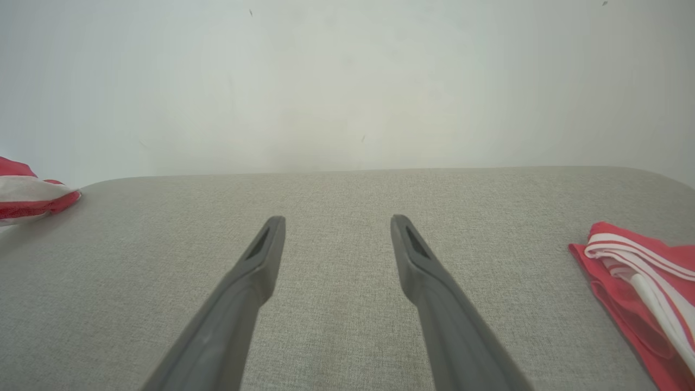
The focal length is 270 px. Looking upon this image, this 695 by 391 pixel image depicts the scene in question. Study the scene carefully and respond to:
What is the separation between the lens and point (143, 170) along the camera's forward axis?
69.1cm

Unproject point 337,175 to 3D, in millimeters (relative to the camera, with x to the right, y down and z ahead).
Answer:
(-11, -29, 400)

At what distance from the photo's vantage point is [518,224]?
9.98 inches

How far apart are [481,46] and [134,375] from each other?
563mm

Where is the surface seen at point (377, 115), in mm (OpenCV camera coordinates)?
(60, -149, 504)

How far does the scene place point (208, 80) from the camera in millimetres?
530

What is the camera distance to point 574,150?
1.521 feet

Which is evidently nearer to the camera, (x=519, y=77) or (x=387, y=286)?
(x=387, y=286)

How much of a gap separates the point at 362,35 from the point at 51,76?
2.486ft

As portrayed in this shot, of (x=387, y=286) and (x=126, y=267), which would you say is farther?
(x=126, y=267)

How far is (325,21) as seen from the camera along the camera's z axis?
1.438 feet

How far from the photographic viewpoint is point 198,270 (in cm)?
24.6

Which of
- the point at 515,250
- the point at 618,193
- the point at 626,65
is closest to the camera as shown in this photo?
the point at 515,250

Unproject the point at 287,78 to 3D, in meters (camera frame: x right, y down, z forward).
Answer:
(-0.109, -0.219, 0.498)

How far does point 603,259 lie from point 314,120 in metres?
0.47

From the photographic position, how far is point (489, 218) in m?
0.27

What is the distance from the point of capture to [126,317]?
212 millimetres

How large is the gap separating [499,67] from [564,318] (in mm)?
399

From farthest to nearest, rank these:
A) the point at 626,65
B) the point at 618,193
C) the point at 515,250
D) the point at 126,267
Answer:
the point at 626,65 → the point at 618,193 → the point at 126,267 → the point at 515,250

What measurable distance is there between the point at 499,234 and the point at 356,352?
6.53 inches

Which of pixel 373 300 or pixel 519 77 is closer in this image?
pixel 373 300

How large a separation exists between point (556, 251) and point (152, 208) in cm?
46.8

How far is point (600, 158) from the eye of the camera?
0.46m
